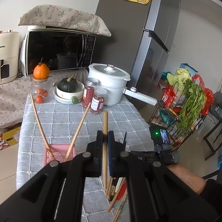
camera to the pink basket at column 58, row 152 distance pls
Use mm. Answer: Along the camera's viewing axis, the pink basket at column 58, row 152 is 231 mm out.
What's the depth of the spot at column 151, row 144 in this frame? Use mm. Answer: The camera is separated from the spot at column 151, row 144 by 438 mm.
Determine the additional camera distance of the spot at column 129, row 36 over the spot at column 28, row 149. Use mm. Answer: With the spot at column 28, row 149 set to zero depth, the spot at column 129, row 36 sits at 362 mm.
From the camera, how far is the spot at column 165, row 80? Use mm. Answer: The scene depth at the spot at column 165, row 80 is 2386 mm.
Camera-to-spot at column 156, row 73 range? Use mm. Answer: The picture puts the spot at column 156, row 73 at a depth of 1066 mm.
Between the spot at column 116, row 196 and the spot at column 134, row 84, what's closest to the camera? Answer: Of the spot at column 134, row 84 and the spot at column 116, row 196, the one nearer the lens is the spot at column 116, row 196.
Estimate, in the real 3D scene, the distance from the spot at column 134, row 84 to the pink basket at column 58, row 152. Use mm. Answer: The straight-line distance between the spot at column 134, row 84 and the pink basket at column 58, row 152 is 661 mm.
